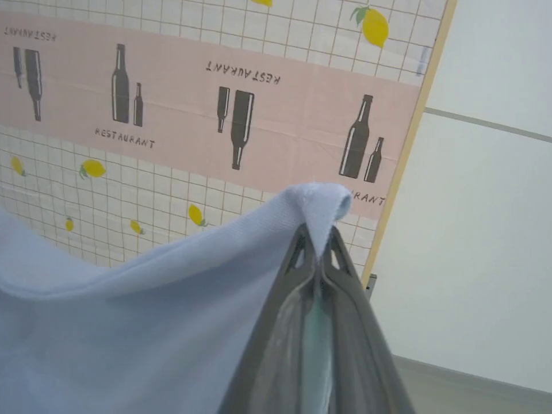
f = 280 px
The distance between the lens and the partition near (169,115) is 0.723 m.
The distance between the lens and point (539,279) is 0.753 m.
The distance between the lens and point (91,186) is 0.854 m.
The distance between the lens and point (439,137) is 0.722 m.
The distance between the lens and the plain white wall near (543,230) is 0.712 m.
The distance between the lens and point (342,155) is 0.642 m.
